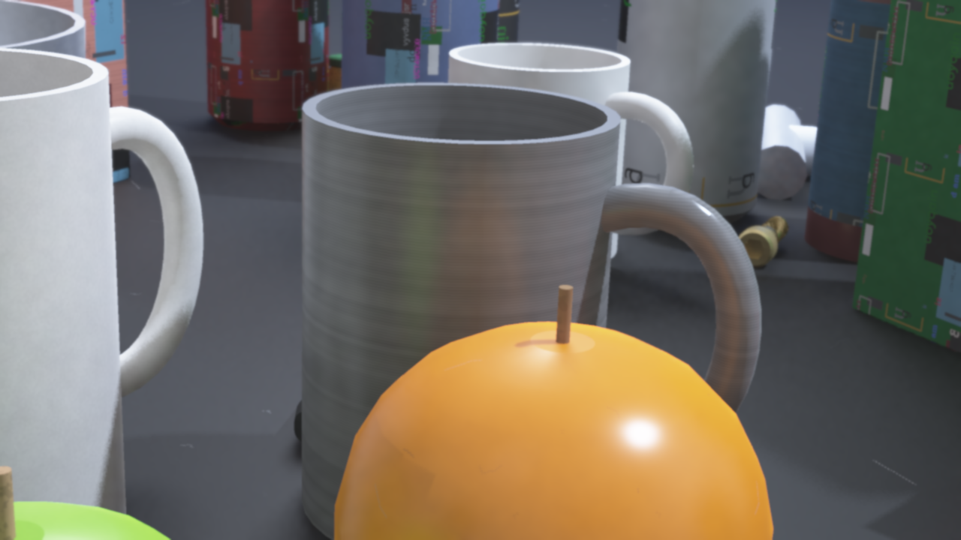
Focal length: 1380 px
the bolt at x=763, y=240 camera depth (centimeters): 54.5
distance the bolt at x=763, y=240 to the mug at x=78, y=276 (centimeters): 32.3
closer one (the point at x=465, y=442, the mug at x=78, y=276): point at x=465, y=442
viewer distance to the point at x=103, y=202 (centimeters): 29.5
